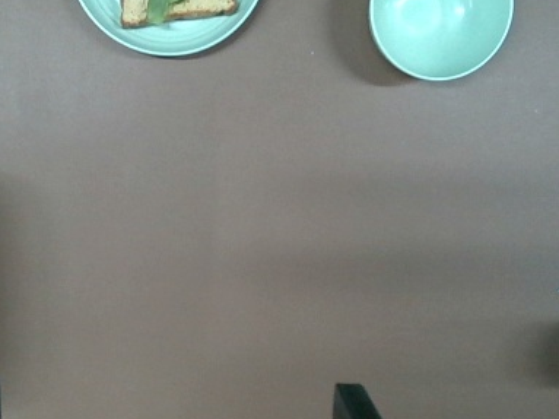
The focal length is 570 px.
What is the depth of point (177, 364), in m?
0.64
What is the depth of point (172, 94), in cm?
59.4
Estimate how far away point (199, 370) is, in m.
0.64
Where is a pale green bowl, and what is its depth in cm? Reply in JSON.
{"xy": [441, 5], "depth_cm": 56.7}
